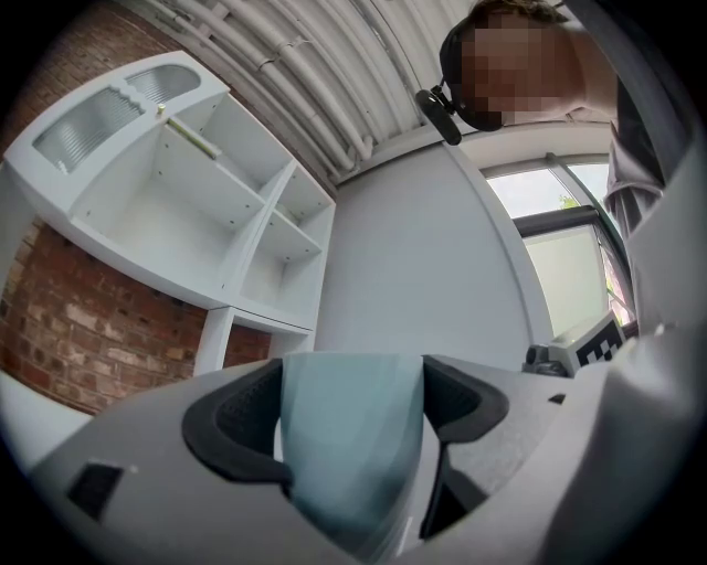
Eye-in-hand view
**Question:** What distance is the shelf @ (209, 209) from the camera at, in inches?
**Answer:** 17.5 in

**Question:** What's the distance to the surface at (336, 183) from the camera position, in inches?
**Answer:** 54.5 in

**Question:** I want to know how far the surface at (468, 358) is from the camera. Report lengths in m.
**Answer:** 0.531 m

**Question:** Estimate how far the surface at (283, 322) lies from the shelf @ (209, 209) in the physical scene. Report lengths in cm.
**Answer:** 47.8 cm

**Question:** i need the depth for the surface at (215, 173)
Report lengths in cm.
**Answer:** 33.7 cm

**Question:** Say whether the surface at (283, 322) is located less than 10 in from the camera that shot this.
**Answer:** no

